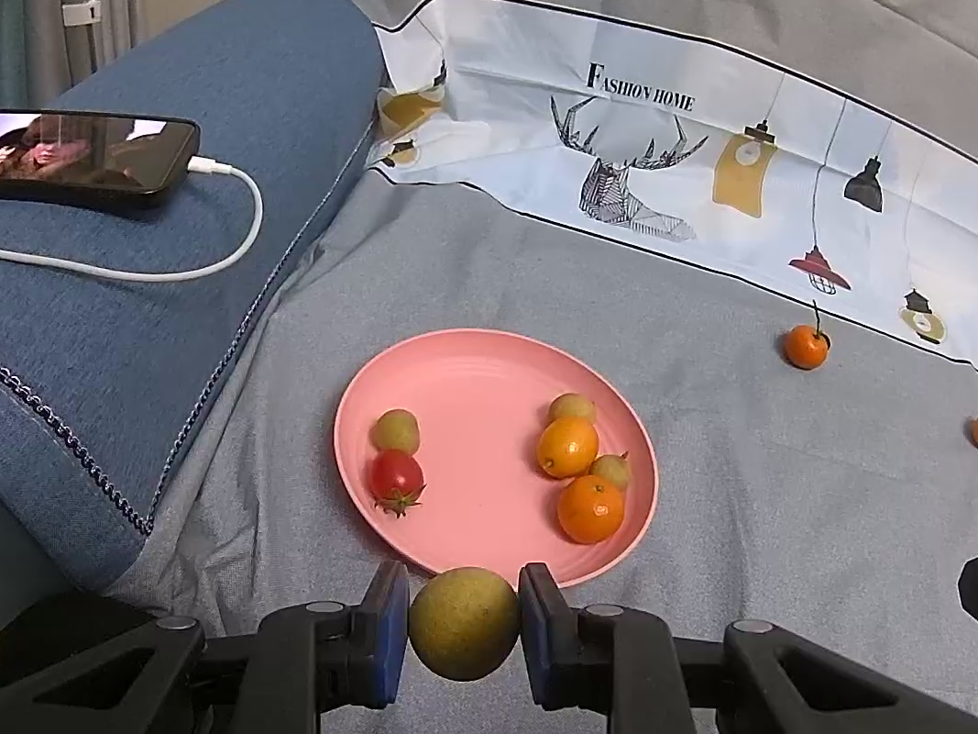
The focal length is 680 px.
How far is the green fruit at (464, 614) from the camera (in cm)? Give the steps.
Real size ≈ 2.3 cm
Edges: (464, 567), (464, 682)
Size in pixels = 682 - 567 = 115 px
Depth = focal length · real size / size in pixels = 680 · 2.3 / 115 = 13.6 cm
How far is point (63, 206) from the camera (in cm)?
28.2
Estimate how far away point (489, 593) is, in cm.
13.0
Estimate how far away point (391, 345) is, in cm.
47.5
